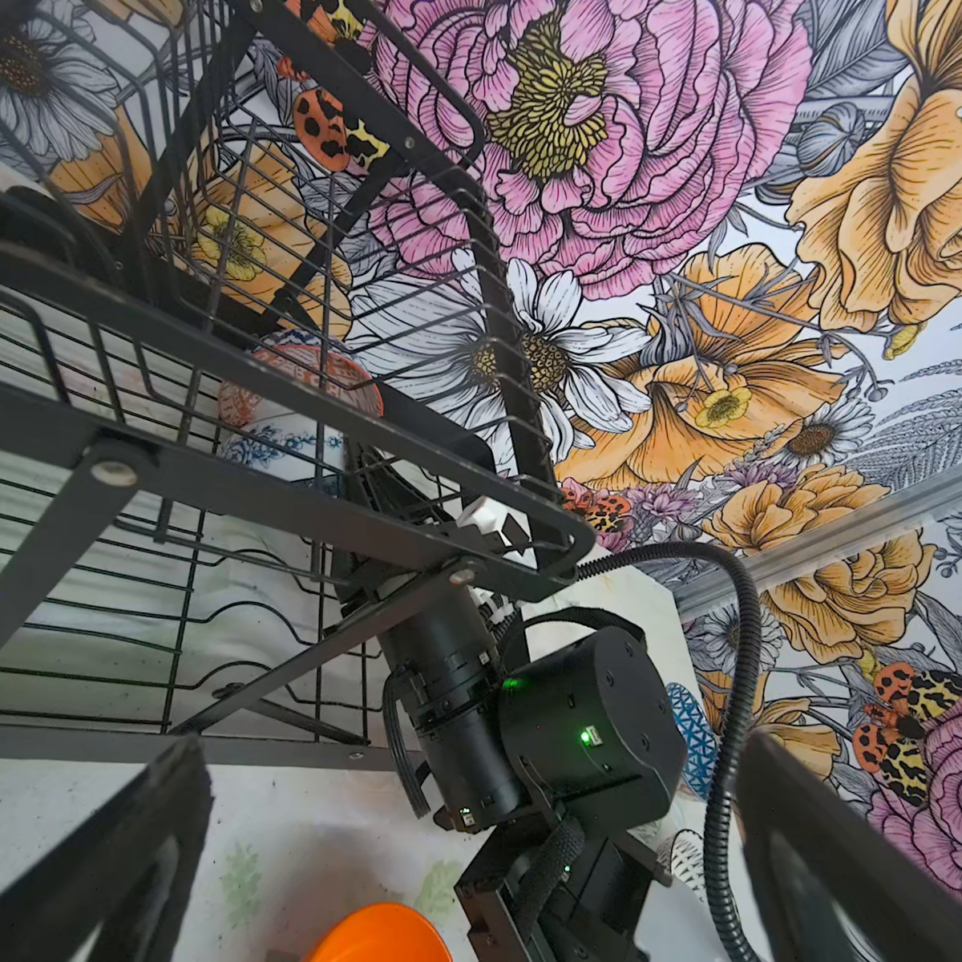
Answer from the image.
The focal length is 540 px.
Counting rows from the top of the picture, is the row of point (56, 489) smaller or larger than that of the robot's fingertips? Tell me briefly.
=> The row number is smaller for point (56, 489).
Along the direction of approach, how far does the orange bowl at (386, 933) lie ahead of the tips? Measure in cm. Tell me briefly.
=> 9.0 centimeters more.
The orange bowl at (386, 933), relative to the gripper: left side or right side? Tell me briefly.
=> left
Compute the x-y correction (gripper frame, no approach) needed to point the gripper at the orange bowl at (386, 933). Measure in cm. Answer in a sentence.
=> The gripper should go 5.0 centimeters to the left and 25.2 centimeters down.
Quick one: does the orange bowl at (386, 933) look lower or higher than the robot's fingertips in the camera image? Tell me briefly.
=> The orange bowl at (386, 933) is lower in the camera image.
